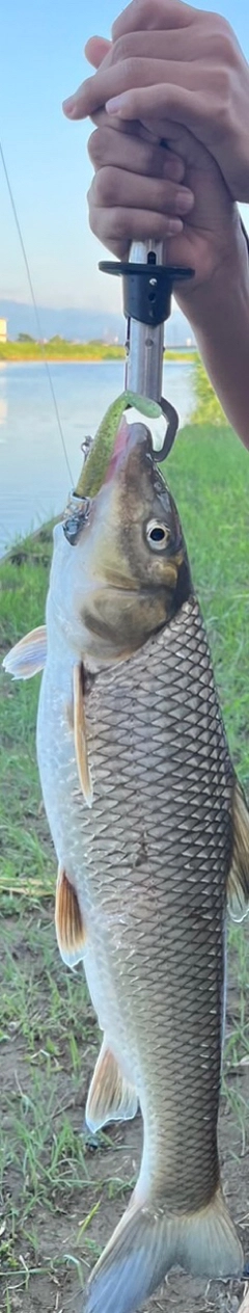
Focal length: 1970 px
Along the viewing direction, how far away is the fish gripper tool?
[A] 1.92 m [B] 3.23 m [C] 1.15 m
[C]
